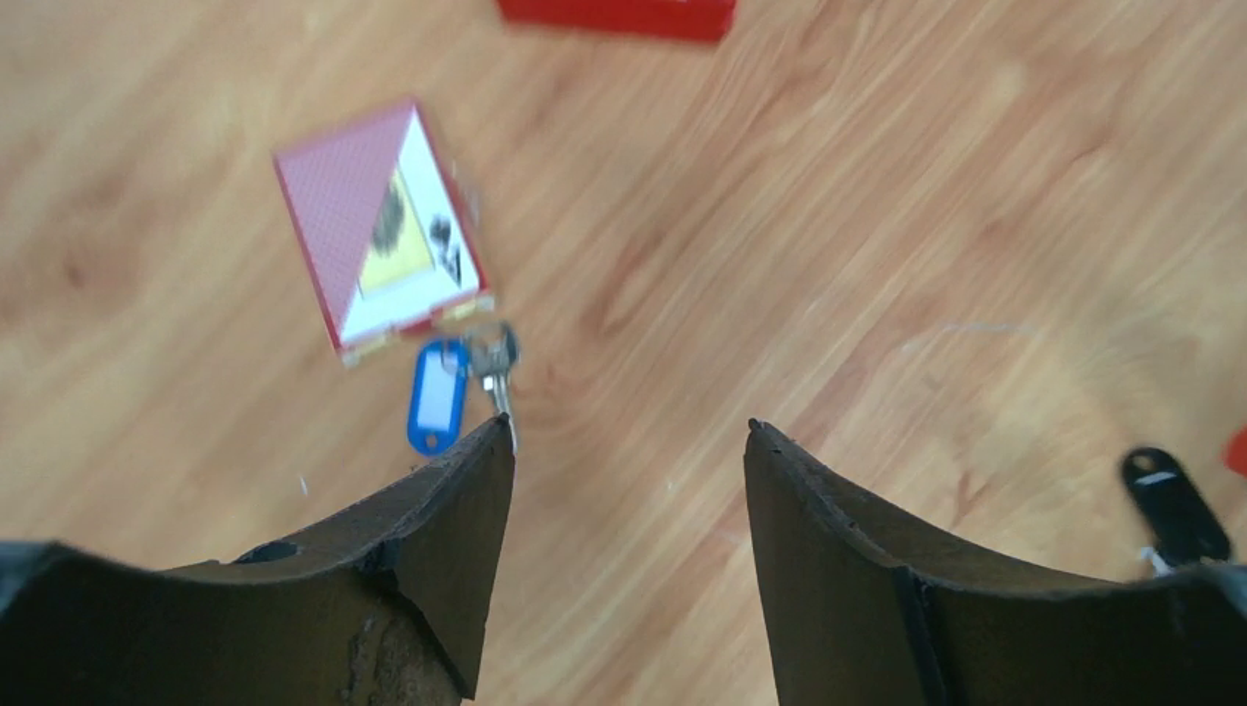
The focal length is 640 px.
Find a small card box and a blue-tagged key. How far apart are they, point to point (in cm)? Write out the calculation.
Small card box: pixel (378, 214), depth ≈ 25.2 cm
Blue-tagged key: pixel (434, 418), depth ≈ 25.7 cm
Difference in the image plane ≈ 8.4 cm
Depth difference = 25.7 − 25.2 = 0.5 cm
Distance = √(difference in the image plane² + depth difference²) = √(8.4² + 0.5²) = 8.4 cm
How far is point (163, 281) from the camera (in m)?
0.27
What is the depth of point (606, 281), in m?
0.27
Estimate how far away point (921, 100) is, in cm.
27.2
